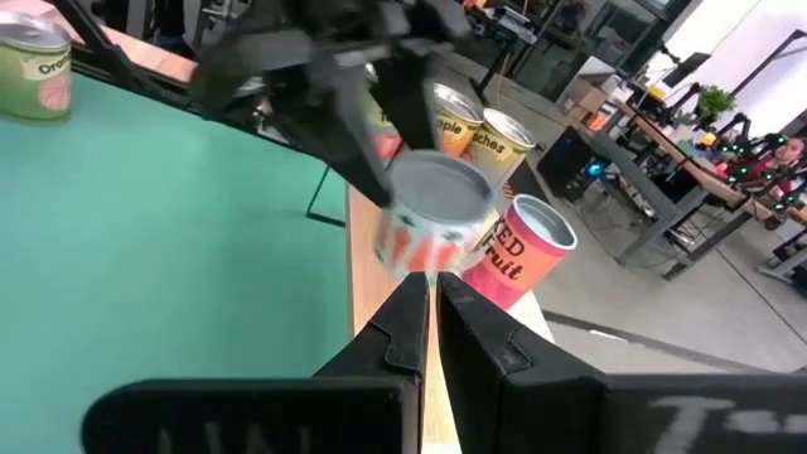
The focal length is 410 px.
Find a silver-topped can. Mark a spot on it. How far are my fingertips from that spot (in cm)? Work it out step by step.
Where the fingertips would meet: at (440, 292), depth: about 10.9 cm
Silver-topped can: at (433, 220), depth: about 21.8 cm
Forward = object depth - fingertip depth = 21.8 - 10.9 = 10.9 cm
Right of the fingertips: about 0.7 cm
Down from the fingertips: about -2.0 cm
Straight-line distance = sqrt(forward^2 + right^2 + down^2) = sqrt(10.9^2 + 0.7^2 + (-2.0)^2) = 11.1 cm
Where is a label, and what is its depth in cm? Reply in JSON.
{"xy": [40, 67], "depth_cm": 42.1}
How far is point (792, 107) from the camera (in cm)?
327.5
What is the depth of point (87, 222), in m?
0.40
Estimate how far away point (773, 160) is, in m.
2.67
